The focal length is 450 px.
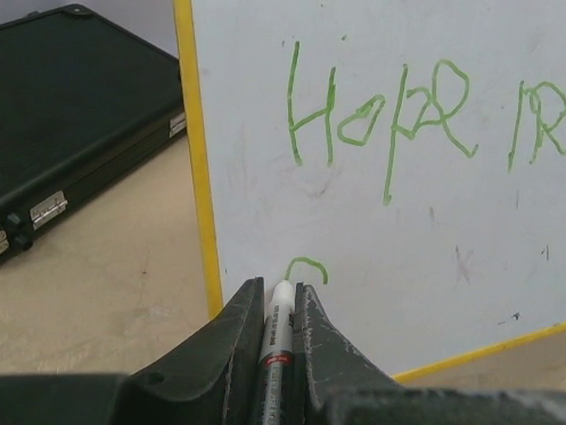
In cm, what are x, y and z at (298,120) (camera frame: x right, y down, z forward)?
(0.7, -3.7, 17.9)

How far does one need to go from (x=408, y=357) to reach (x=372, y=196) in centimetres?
9.1

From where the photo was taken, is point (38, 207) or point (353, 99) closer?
point (353, 99)

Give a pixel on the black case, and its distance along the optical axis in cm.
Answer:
(47,115), 40.4 cm

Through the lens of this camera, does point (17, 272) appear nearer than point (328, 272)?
No

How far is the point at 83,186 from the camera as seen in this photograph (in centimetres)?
40.1

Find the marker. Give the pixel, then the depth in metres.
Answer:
[275,343], 0.114 metres

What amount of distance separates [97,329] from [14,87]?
24.1 cm

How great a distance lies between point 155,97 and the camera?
464 mm

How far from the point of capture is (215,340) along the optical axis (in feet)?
0.304

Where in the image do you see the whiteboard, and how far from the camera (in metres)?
(445, 240), 0.217 metres

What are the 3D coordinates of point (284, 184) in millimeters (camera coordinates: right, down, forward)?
(1, -12, 183)

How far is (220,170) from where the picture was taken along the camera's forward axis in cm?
17.3

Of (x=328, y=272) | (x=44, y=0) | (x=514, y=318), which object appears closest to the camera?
(x=328, y=272)

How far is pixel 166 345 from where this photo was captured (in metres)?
0.352

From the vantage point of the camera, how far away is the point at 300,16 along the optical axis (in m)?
0.169

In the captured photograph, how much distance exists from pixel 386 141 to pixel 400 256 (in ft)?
0.183

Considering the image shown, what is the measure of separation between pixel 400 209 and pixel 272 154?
67 millimetres

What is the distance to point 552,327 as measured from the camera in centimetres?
25.9

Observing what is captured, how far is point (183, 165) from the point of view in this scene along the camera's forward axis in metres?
0.491
